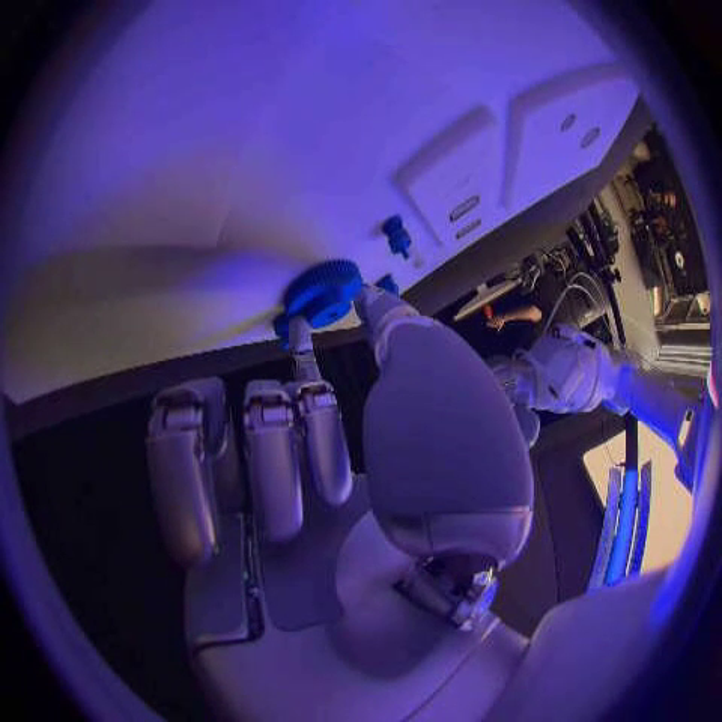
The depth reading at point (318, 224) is 90mm.
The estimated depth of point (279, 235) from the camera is 84mm.
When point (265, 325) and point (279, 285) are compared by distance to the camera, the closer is point (279, 285).
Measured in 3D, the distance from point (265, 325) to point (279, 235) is 91mm.
